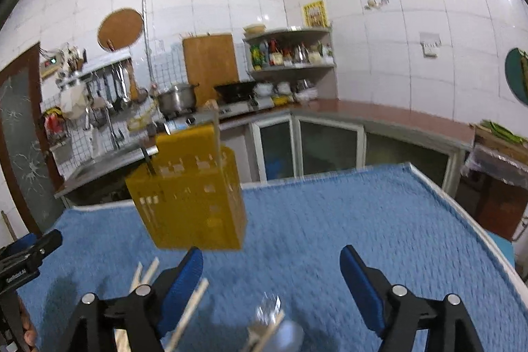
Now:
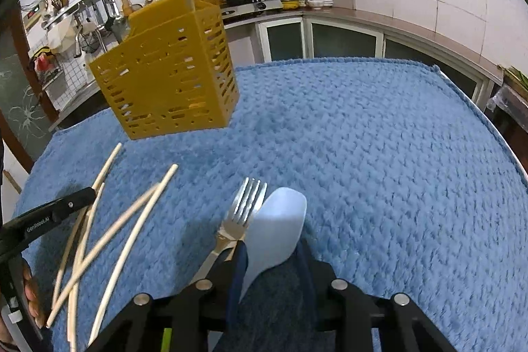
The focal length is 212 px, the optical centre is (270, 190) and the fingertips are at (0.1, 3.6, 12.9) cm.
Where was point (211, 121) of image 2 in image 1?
[229, 246]
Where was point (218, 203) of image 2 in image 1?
[245, 311]
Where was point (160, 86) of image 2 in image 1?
[189, 218]
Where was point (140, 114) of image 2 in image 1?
[169, 233]
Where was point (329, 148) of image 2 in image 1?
[318, 268]
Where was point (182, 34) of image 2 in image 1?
[211, 186]
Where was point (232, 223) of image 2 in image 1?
[258, 324]
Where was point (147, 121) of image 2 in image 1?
[175, 239]
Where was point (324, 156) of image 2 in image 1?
[315, 275]
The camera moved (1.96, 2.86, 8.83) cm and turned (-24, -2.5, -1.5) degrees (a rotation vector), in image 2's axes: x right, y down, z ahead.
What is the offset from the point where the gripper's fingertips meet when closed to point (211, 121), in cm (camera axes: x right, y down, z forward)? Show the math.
Same point in image 1: (229, 246)
Lens distortion: too large to triangulate
Depth by eye ≈ 21.5 cm
Right of the camera ≈ -6.4 cm
Down from the camera ≈ -7.6 cm
Offset = (right, down, depth) - fingertips = (-6.4, -7.6, 21.5) - (0.1, 3.6, 12.9) = (-6.5, -11.2, 8.6) cm
Between the fingers? no
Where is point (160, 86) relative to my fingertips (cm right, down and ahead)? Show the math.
Same point in image 1: (189, 218)
Lens distortion: too large to triangulate
Depth by eye ≈ 17.9 cm
Right of the camera ≈ -11.5 cm
Down from the camera ≈ -10.8 cm
Offset = (right, down, depth) - fingertips = (-11.5, -10.8, 17.9) - (0.1, 3.6, 12.9) = (-11.6, -14.4, 5.0) cm
Between the fingers? no
